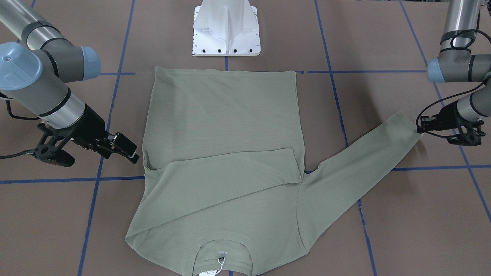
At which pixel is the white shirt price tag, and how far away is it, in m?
(210, 272), 0.714 m
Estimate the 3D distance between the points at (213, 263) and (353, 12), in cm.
116.5
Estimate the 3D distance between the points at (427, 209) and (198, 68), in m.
0.908
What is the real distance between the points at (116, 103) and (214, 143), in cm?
37.5
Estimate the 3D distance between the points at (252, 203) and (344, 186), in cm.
29.6
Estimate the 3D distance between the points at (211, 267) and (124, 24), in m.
0.977
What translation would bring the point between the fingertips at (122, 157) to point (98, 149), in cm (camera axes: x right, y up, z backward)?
-5.1, 2.1, 1.6
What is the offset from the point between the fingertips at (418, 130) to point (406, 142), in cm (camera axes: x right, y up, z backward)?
-5.1, -4.0, 1.6
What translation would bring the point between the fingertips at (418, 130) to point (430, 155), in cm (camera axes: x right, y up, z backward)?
1.7, -8.6, 3.4
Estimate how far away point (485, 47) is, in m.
1.126
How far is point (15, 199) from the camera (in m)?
0.776
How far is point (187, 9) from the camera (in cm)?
113.0
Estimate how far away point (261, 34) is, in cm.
107.8
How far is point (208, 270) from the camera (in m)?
0.716
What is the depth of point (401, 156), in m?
0.882
